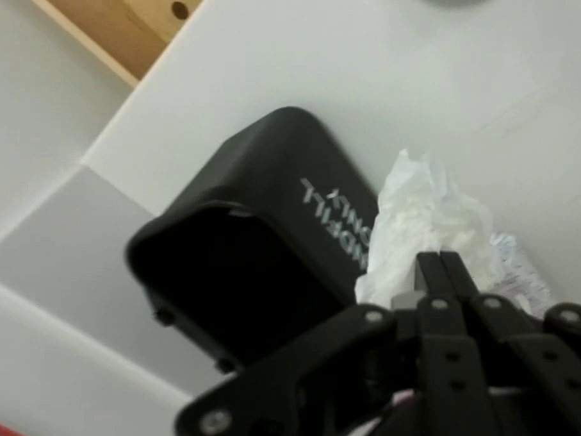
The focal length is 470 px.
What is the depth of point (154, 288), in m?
0.326
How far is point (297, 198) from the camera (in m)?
0.311
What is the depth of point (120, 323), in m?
0.454
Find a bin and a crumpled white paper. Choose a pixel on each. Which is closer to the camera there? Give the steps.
Bin: pixel (284, 161), depth: about 32.2 cm
Crumpled white paper: pixel (415, 211), depth: about 18.3 cm
Compare the depths: 18.3 < 32.2
Answer: crumpled white paper
